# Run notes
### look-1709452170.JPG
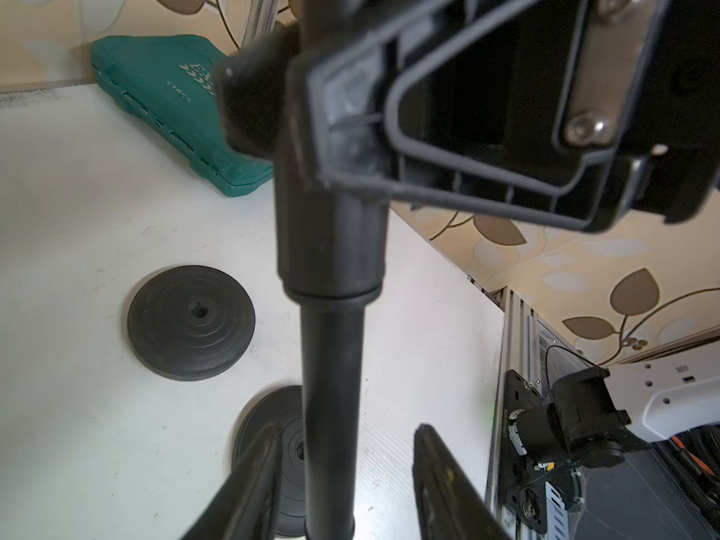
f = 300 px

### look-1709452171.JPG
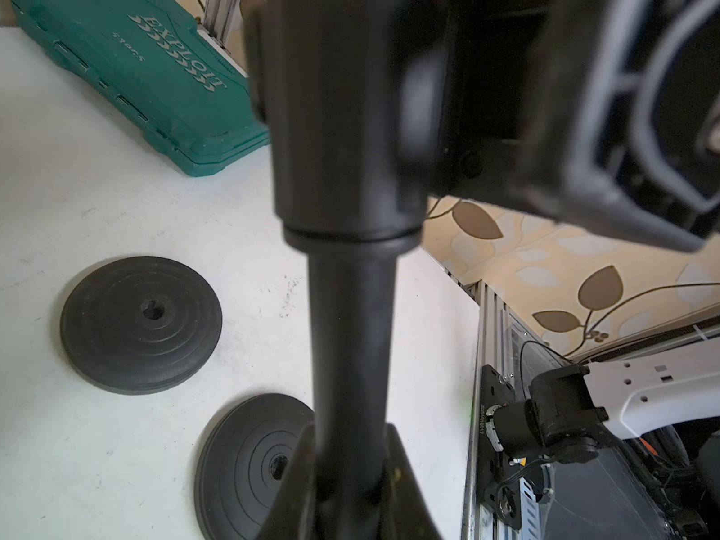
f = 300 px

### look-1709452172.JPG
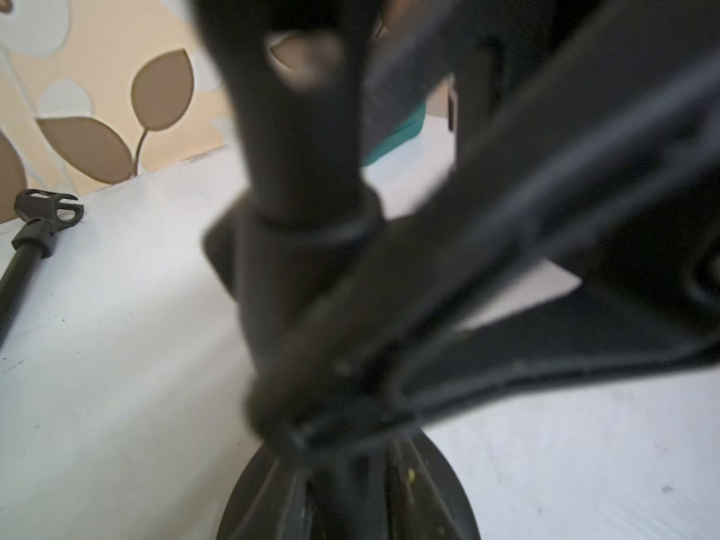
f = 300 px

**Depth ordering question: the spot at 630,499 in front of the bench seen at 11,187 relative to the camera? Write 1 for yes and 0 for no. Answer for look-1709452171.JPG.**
0

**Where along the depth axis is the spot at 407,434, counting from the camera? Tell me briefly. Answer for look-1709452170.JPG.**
Maybe 35.5 cm.

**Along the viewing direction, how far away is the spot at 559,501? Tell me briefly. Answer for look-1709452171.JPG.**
Approximately 44.9 cm.

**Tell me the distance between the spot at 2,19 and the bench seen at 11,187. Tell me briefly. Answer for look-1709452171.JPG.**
Roughly 22.1 cm in a straight line.

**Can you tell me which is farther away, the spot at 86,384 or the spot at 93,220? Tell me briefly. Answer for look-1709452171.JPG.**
The spot at 93,220 is further.

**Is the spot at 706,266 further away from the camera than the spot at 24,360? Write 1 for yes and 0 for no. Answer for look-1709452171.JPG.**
1

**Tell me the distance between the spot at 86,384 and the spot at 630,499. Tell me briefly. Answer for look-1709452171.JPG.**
Looks like 84.3 cm.

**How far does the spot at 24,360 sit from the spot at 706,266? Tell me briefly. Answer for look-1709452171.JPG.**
Just about 87.9 cm.

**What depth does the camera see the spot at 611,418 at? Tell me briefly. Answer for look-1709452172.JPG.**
I'd say 17.5 cm.

